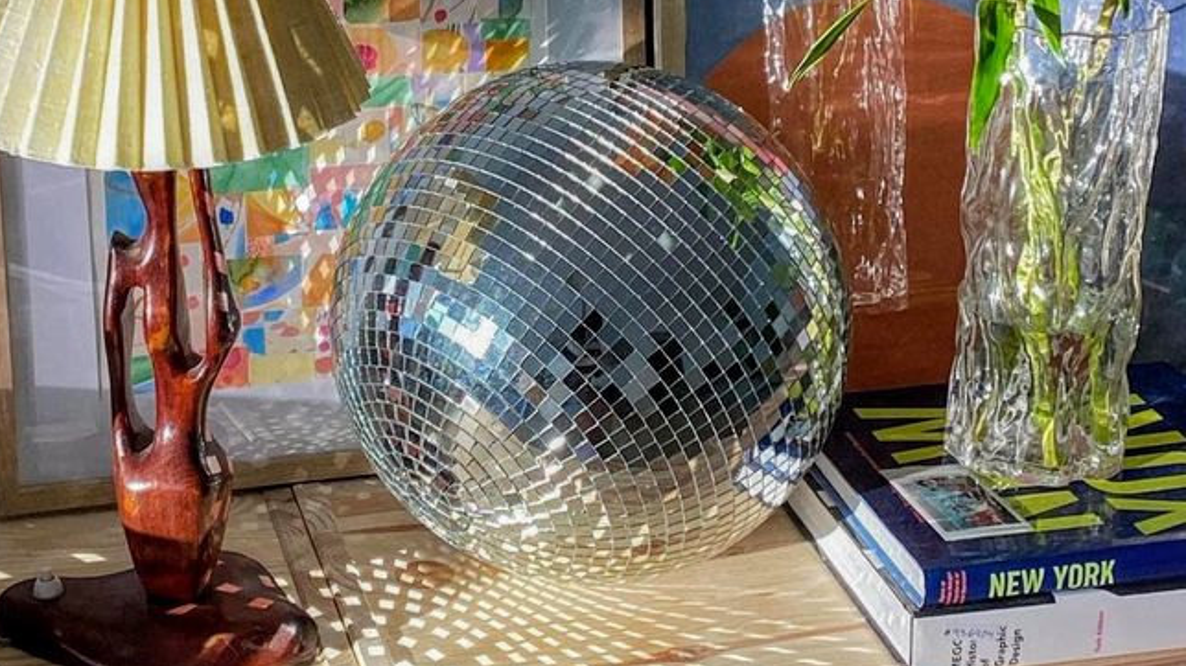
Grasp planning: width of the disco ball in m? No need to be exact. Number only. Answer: 0.3
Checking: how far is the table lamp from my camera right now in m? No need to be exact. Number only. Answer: 1.6
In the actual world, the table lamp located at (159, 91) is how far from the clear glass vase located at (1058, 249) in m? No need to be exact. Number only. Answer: 0.6
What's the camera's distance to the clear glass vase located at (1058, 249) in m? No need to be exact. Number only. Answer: 1.8
